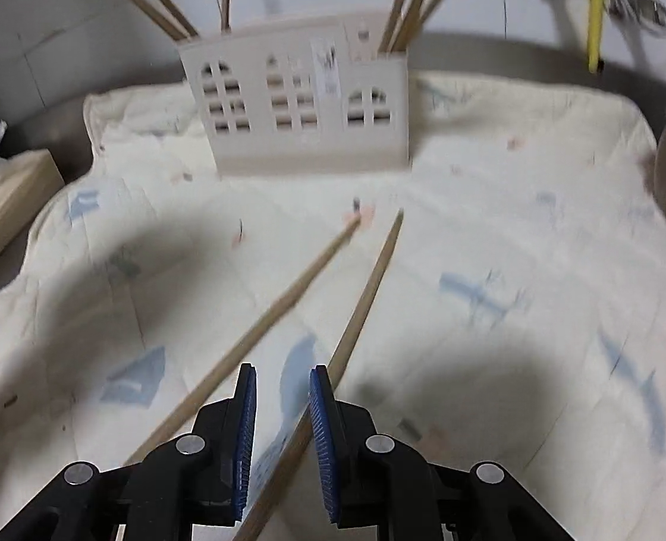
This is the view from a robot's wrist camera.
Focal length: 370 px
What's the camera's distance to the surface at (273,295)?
The distance between the lens and the surface at (273,295) is 225 millimetres.
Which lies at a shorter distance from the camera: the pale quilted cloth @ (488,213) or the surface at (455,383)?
In the depth comparison of the pale quilted cloth @ (488,213) and the surface at (455,383), the closer one is the surface at (455,383).
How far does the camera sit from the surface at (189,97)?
The surface at (189,97) is at a depth of 366 millimetres.
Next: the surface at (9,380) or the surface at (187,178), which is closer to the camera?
Between the surface at (187,178) and the surface at (9,380), the nearer to the camera turns out to be the surface at (9,380).
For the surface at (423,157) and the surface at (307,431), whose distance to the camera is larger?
Of the surface at (423,157) and the surface at (307,431), the more remote from the camera is the surface at (423,157).
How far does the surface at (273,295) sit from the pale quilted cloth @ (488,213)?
The segment joining the pale quilted cloth @ (488,213) and the surface at (273,295) has a length of 176 millimetres.
